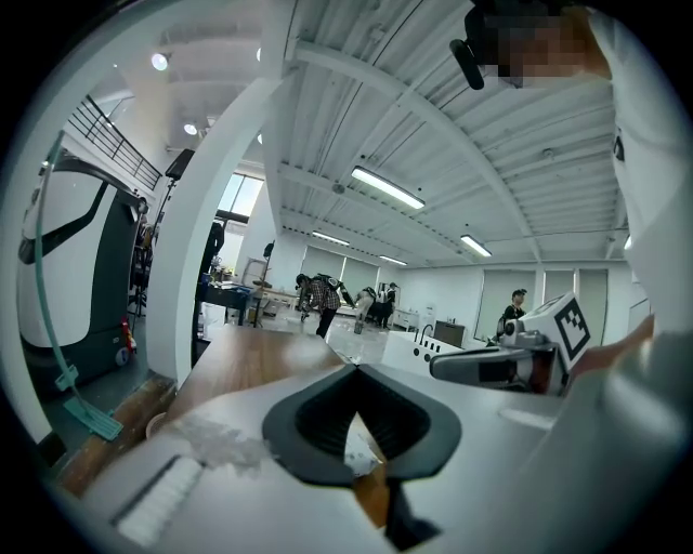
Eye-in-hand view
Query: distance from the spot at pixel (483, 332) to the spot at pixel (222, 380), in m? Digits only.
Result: 5.384
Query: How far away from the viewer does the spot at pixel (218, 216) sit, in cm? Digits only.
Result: 481.0
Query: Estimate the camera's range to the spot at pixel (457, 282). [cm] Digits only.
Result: 457.5
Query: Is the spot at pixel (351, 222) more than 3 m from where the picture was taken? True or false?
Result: True
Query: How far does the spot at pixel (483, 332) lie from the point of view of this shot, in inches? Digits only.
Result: 147.2
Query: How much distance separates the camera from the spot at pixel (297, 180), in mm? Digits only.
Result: 2359
